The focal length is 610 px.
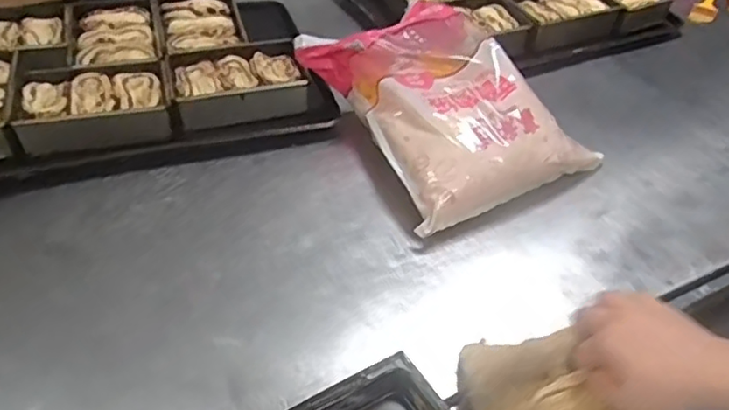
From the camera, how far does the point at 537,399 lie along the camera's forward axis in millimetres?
465

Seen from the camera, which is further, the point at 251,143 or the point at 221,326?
the point at 251,143

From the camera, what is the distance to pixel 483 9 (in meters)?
1.09

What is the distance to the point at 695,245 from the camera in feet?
2.52

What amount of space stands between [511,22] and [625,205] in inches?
16.41

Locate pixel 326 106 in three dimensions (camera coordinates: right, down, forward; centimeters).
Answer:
(-5.5, -14.8, 92.7)

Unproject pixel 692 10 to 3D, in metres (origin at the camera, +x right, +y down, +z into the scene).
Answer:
(0.656, -0.390, 1.184)

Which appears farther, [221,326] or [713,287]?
[713,287]

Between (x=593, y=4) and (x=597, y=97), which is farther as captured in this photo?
(x=593, y=4)

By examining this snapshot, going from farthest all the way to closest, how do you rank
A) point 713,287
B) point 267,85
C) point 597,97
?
point 597,97, point 267,85, point 713,287

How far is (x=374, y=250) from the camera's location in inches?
29.61

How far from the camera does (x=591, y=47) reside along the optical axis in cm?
106.5

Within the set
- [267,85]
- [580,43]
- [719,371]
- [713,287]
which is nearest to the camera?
[719,371]

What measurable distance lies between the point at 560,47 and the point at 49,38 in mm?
829

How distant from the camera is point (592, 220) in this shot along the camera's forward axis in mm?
802

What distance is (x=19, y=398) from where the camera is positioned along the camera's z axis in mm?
602

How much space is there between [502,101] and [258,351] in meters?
0.45

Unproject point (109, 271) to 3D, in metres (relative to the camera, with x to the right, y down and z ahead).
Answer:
(-0.293, 0.078, 0.723)

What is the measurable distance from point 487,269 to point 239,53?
516 mm

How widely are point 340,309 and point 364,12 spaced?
639 millimetres

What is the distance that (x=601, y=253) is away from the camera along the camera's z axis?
751 mm

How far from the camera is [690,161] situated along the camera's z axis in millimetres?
870

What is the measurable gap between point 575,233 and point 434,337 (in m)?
0.26
